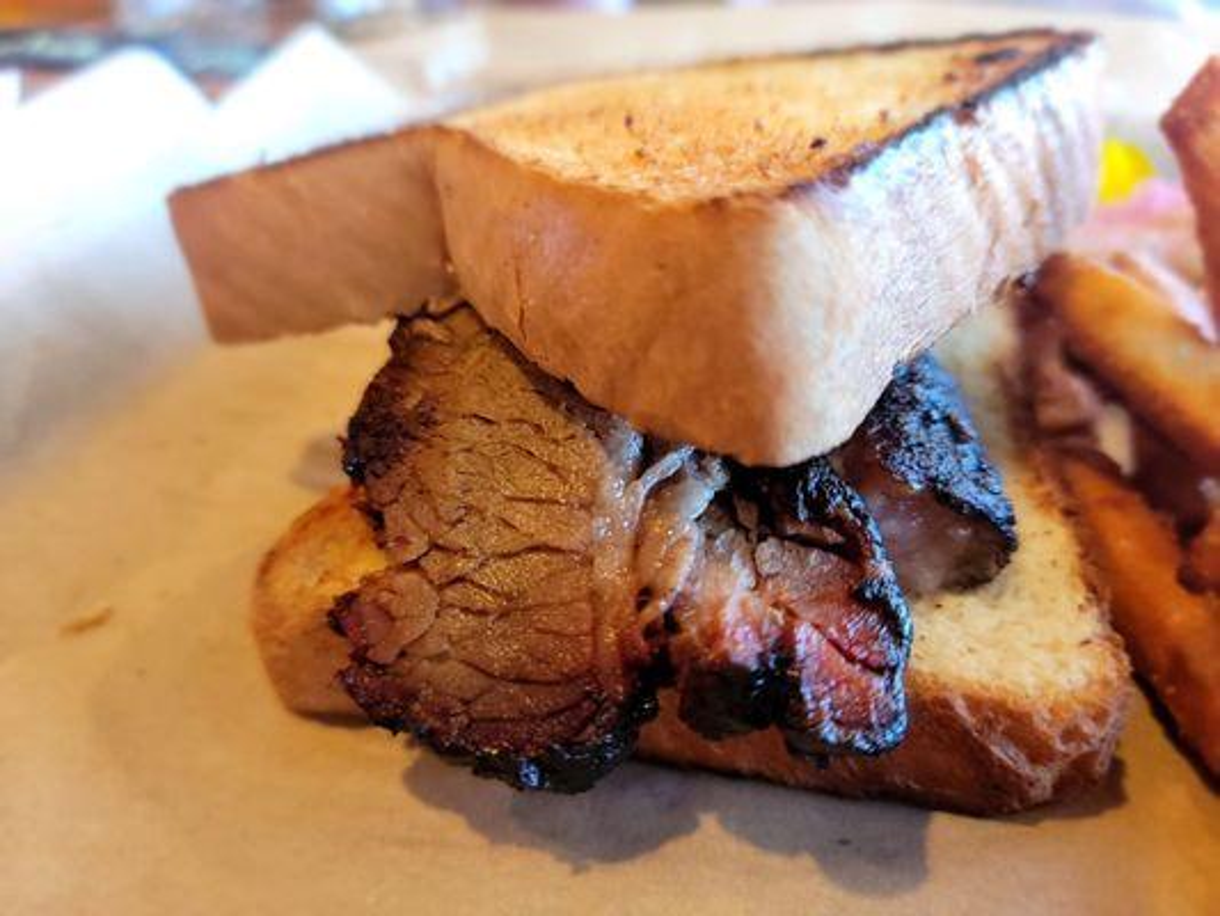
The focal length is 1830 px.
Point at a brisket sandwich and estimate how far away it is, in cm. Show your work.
Pixel: (694, 429)
Opposite edges: (214, 326), (1044, 477)
Size in the image = sqrt((1044 - 214)^2 + (477 - 326)^2) = 844 px
True size ≈ 11.1 cm
Depth = focal length * true size / size in the image = 1830 * 11.1 / 844 = 24.1 cm
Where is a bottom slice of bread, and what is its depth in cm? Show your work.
Pixel: (962, 681)
Opposite edges: (255, 619), (1127, 667)
Size in the image = sqrt((1127 - 255)^2 + (667 - 619)^2) = 873 px
True size ≈ 11.9 cm
Depth = focal length * true size / size in the image = 1830 * 11.9 / 873 = 24.9 cm
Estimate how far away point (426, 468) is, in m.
0.247
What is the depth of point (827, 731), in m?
0.223
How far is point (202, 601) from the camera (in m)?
0.286
